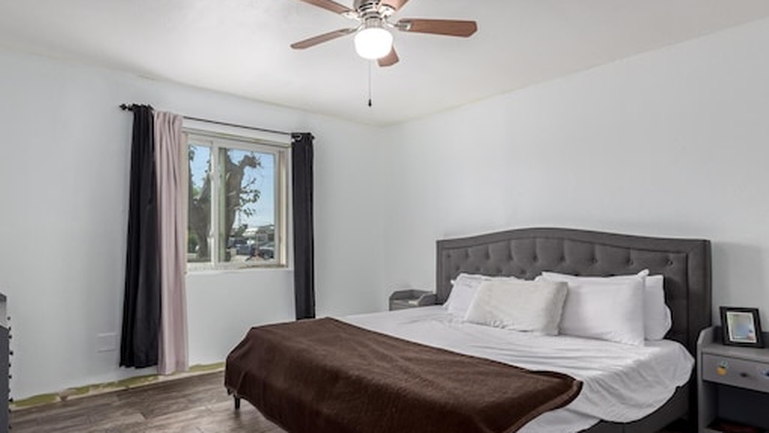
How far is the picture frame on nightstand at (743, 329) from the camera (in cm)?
271.3
